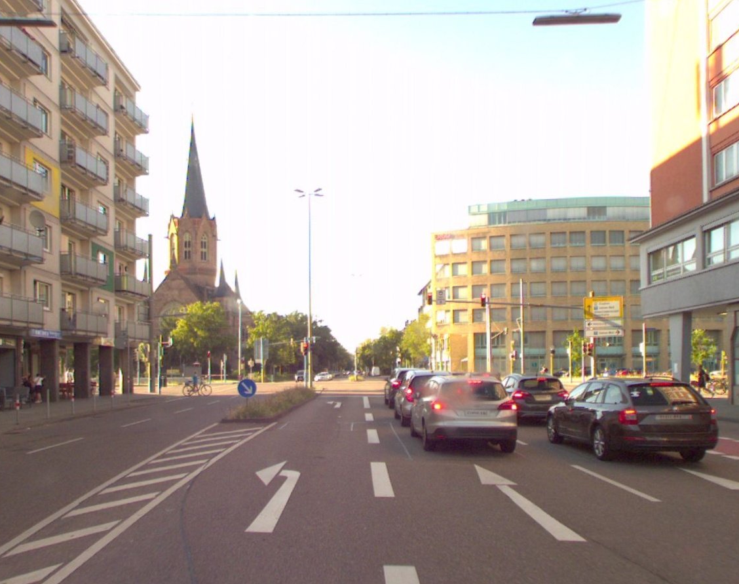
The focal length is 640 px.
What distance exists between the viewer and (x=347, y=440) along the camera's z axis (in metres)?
14.3

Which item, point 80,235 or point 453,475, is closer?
point 453,475

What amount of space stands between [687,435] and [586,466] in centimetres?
159

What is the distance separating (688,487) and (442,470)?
333 cm

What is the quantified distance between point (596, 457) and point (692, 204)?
2195 cm

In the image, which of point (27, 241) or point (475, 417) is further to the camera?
point (27, 241)

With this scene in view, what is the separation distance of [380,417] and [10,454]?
11640 mm

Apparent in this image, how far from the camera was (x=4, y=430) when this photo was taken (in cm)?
1696

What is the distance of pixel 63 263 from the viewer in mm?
30746

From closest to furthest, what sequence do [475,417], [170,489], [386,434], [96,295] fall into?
[170,489]
[475,417]
[386,434]
[96,295]

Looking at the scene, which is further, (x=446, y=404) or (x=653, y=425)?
(x=446, y=404)

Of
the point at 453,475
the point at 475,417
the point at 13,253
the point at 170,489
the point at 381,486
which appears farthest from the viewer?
the point at 13,253

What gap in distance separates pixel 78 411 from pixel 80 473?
16.7 meters

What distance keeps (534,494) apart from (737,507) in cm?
223

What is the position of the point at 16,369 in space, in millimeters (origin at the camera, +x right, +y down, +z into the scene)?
(-15771, 3339, 26304)

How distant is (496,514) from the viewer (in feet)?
22.4

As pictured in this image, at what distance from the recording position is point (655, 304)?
3285 centimetres

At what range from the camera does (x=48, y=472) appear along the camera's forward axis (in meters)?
9.34

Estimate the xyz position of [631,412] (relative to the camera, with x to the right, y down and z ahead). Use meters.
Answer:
(4.26, 2.03, 11.00)

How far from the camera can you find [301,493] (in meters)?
7.70

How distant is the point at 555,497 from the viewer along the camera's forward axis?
7936 mm

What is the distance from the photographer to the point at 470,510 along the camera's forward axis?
23.2 ft

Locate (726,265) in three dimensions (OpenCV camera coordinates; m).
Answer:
(13.70, -0.85, 27.04)
